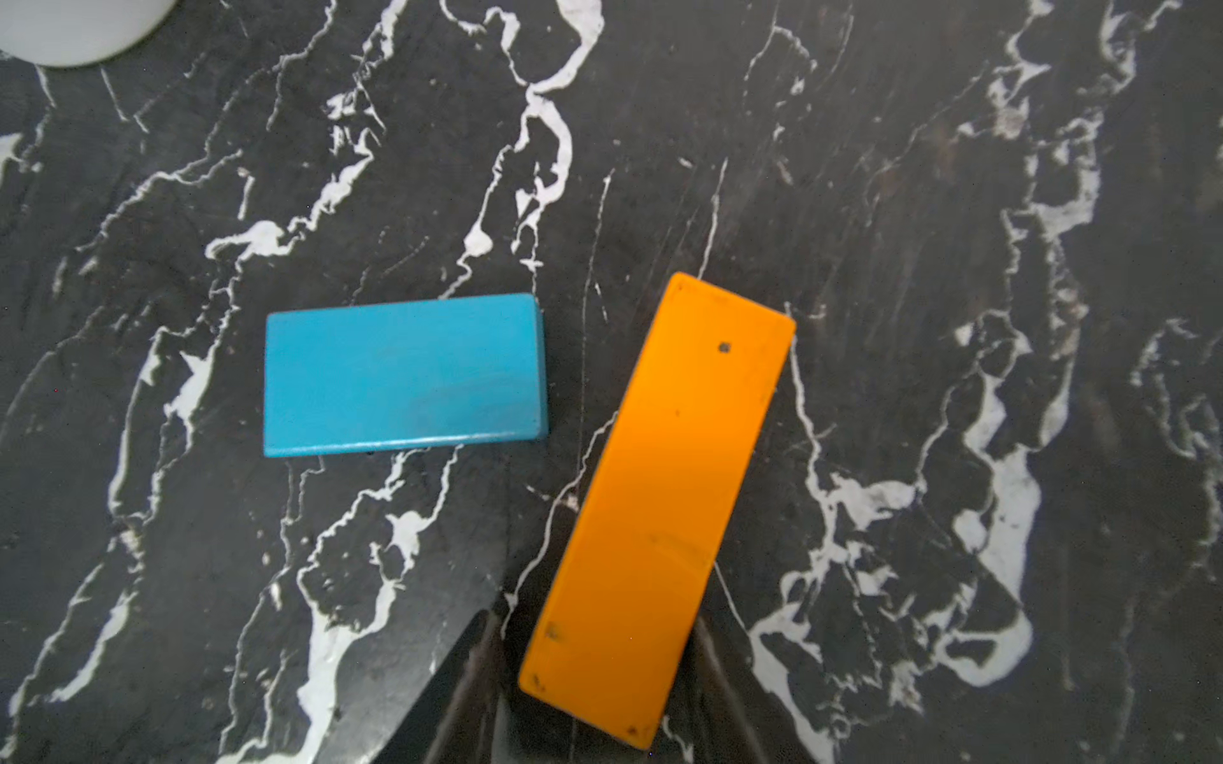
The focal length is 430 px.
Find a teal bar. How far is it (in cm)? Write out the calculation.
Location: (403, 373)
Endpoints: (264, 385), (545, 365)
Apparent size = √((545 − 264)² + (385 − 365)²) = 282 px
Physical size ≈ 5.8 cm
Distance = focal length × physical size / apparent size = 430 × 5.8 / 282 = 8.8 cm
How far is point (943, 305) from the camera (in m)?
0.104
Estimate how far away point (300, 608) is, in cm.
9.7
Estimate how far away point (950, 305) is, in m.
0.104
